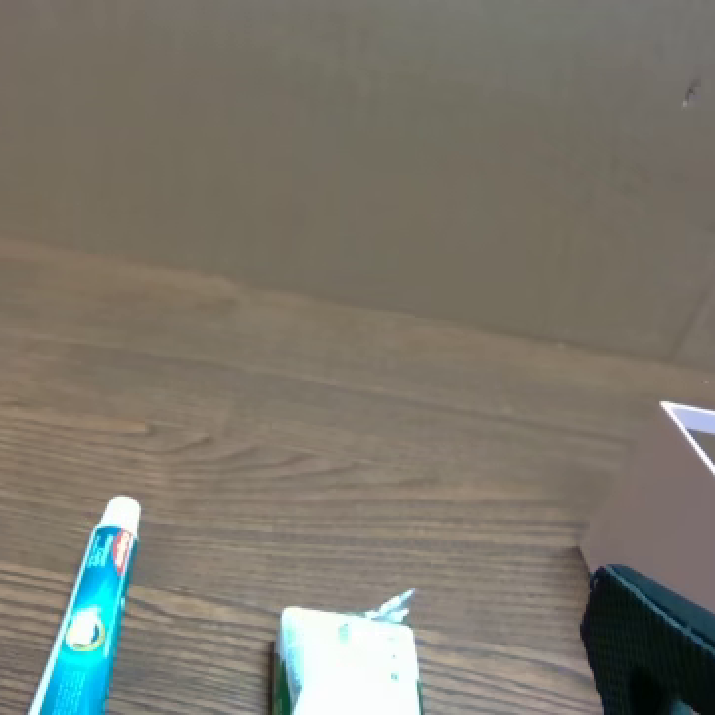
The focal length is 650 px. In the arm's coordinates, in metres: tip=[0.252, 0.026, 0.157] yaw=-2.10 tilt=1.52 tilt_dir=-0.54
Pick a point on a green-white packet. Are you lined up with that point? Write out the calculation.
Green-white packet: at (344, 672)
Going straight down, the gripper lands: below the image
Offset right in the image: about 0.056 m
Offset up in the image: about 0.089 m
Image right, in the arm's axes = (cos(yaw), sin(yaw)) = (cos(-2.10), sin(-2.10)) = (-0.505, -0.863)
Image up, in the arm's axes = (-sin(yaw), cos(yaw)) = (0.863, -0.505)
Move = offset right * image right + offset up * image up = 0.056 * (-0.505, -0.863) + 0.089 * (0.863, -0.505) = (0.049, -0.093) m
Goal = tip + move = (0.252, 0.026) + (0.049, -0.093) = (0.301, -0.067) m
Distance to move = sqrt(0.049^2 + (-0.093)^2) = 0.105 m
Lined up (within 0.02 m)? 0.105 >= 0.02, so no
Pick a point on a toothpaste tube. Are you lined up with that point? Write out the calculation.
Toothpaste tube: at (84, 658)
Going straight down, the gripper lands: below the image
Offset right in the image: about -0.044 m
Offset up in the image: about 0.090 m
Image right, in the arm's axes = (cos(yaw), sin(yaw)) = (cos(-2.10), sin(-2.10)) = (-0.505, -0.863)
Image up, in the arm's axes = (-sin(yaw), cos(yaw)) = (0.863, -0.505)
Move = offset right * image right + offset up * image up = -0.044 * (-0.505, -0.863) + 0.090 * (0.863, -0.505) = (0.100, -0.007) m
Goal = tip + move = (0.252, 0.026) + (0.100, -0.007) = (0.352, 0.019) m
Distance to move = sqrt(0.100^2 + (-0.007)^2) = 0.100 m
Lined up (within 0.02 m)? 0.100 >= 0.02, so no
